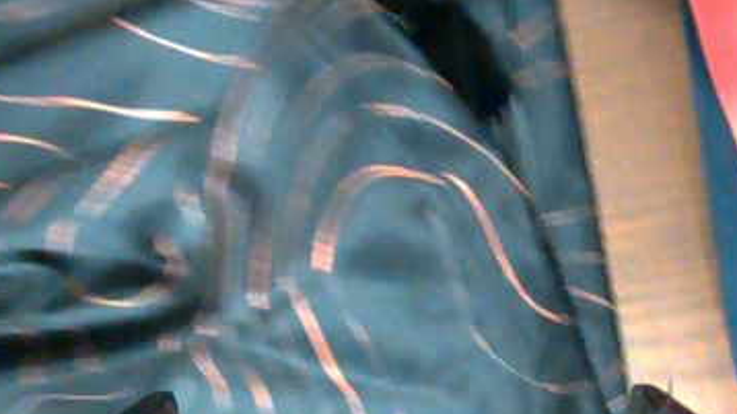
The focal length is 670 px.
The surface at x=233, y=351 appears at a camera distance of 209 mm.
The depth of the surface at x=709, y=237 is 179 mm.
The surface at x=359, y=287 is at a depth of 196 mm.
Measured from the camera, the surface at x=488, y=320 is 195 mm away.
